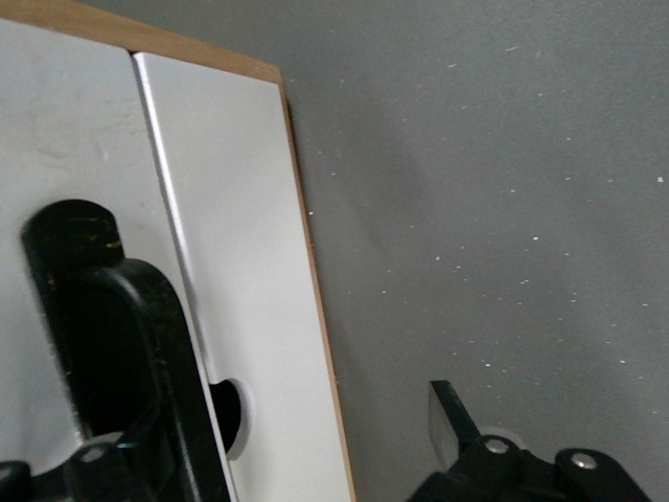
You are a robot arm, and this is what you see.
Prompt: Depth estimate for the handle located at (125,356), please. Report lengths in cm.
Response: About 13.4 cm from the camera.

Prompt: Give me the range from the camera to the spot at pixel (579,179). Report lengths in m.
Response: I'd say 0.206 m.

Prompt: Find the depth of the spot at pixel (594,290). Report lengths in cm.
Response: The camera is 21.6 cm from the spot at pixel (594,290).

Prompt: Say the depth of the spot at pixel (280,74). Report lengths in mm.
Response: The camera is 257 mm from the spot at pixel (280,74).

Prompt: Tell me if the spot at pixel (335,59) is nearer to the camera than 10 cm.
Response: No

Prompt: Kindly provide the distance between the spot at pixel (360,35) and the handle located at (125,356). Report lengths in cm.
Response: Close to 20.5 cm.

